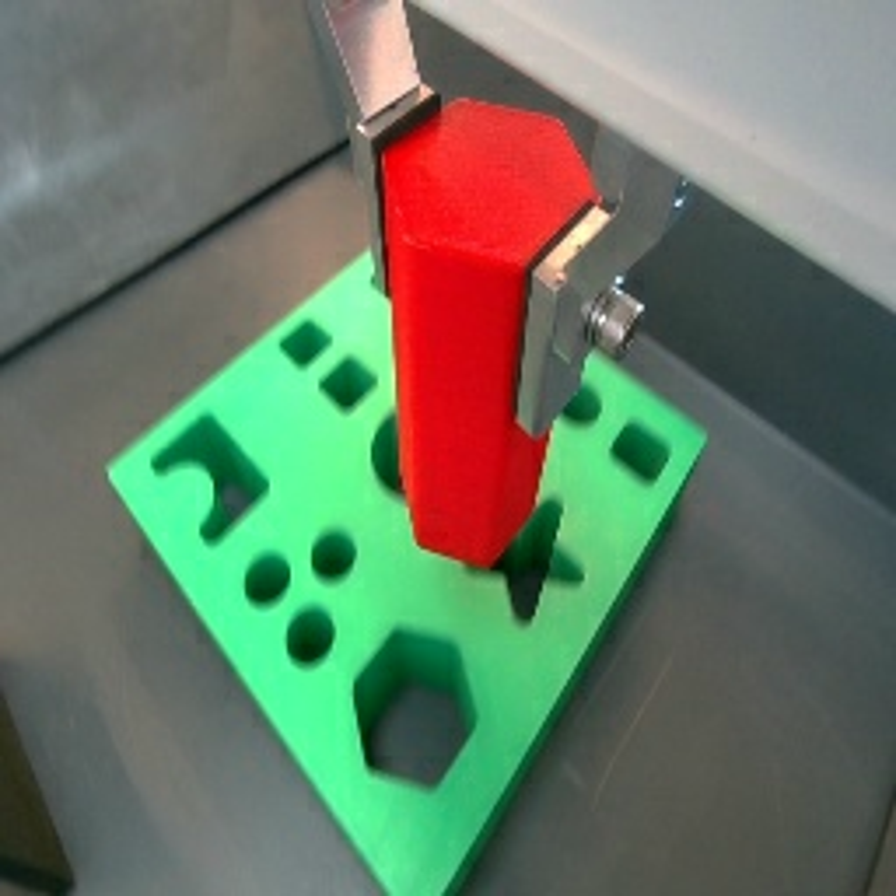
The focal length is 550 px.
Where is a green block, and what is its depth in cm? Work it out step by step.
Location: (271, 495)
Endpoints: (156, 430), (576, 670)
Span in the image = √((576 - 156)² + (670 - 430)²) = 484 px
Physical span ≈ 23.9 cm
Depth = focal length · physical span / span in the image = 550 · 23.9 / 484 = 27.2 cm
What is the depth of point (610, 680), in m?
0.284
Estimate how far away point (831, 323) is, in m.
0.316
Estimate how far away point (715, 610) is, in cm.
30.2
